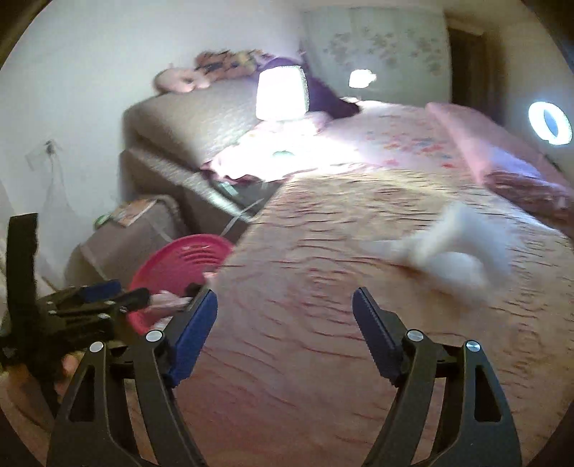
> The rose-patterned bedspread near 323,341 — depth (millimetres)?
156 mm
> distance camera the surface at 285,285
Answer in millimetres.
202 mm
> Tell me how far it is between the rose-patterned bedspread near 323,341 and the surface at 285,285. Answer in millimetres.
66 mm
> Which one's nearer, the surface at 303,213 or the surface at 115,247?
the surface at 303,213
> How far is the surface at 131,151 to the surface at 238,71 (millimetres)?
970 mm
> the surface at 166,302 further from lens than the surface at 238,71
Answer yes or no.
no
